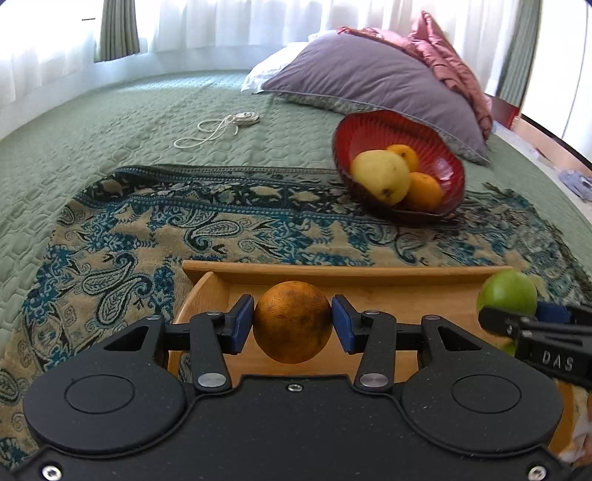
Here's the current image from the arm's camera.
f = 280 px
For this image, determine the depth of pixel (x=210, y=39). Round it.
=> 43 in
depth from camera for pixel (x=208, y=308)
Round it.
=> 8 in
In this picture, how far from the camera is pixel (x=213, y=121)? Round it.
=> 23 in
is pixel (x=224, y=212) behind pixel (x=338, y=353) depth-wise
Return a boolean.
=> true
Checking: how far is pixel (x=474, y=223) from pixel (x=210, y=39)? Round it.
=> 55 in
